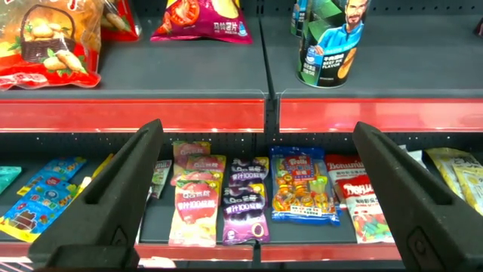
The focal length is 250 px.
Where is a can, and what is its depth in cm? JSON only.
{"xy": [336, 16], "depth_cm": 25.4}
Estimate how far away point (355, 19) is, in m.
0.256
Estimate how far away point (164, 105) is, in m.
0.295
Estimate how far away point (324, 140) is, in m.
0.752
